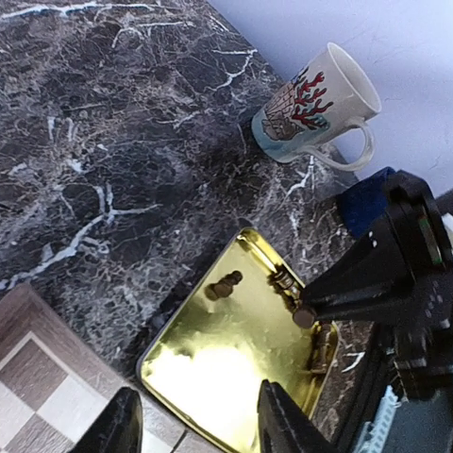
The TCP must translate sideways to align with the gold tray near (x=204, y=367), by 0.6 centimetres to the right.
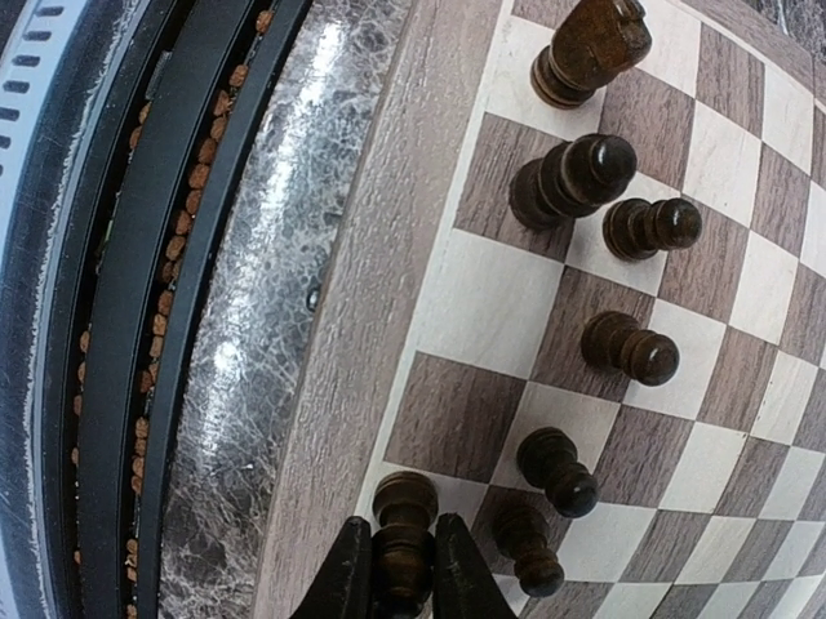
The TCP must translate sideways to align with the pawn near (x=546, y=457), by 3.5 centimetres to the right.
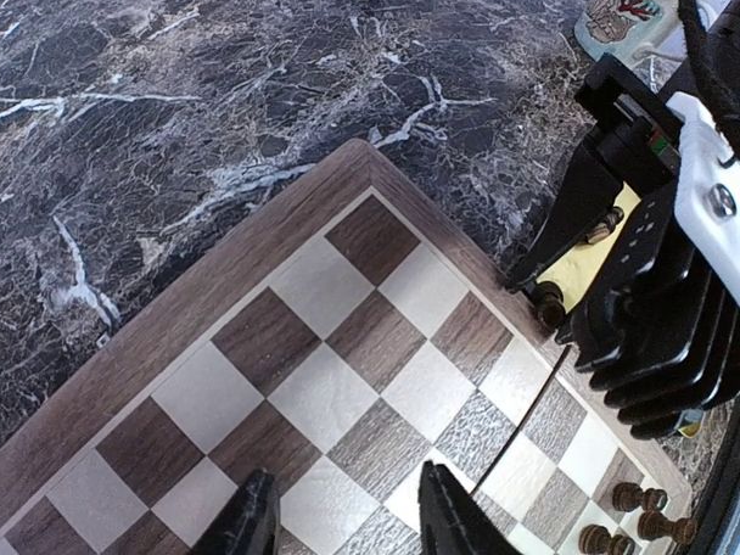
The TCP must translate sideways to align with the pawn near (x=589, y=537), by 11.2 centimetres to the right.
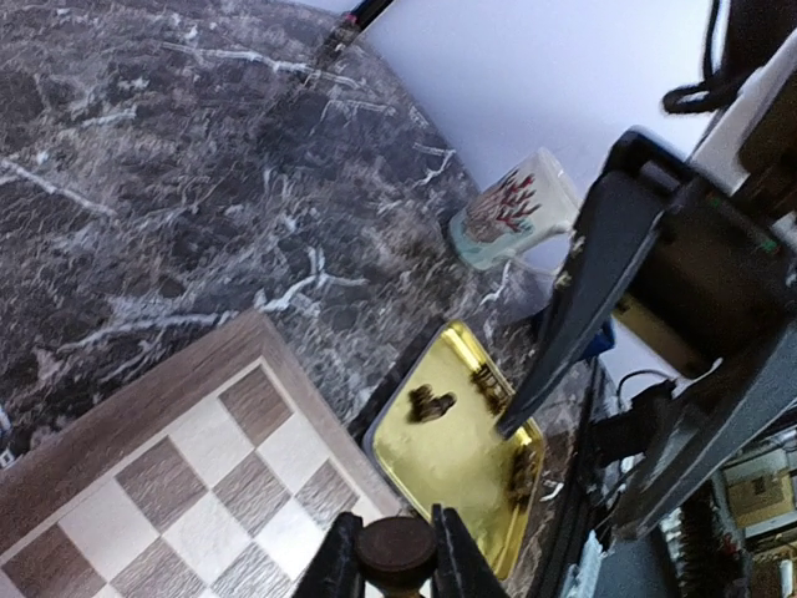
The TCP must translate sideways to align with the gold tray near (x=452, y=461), by 4.7 centimetres to the right.
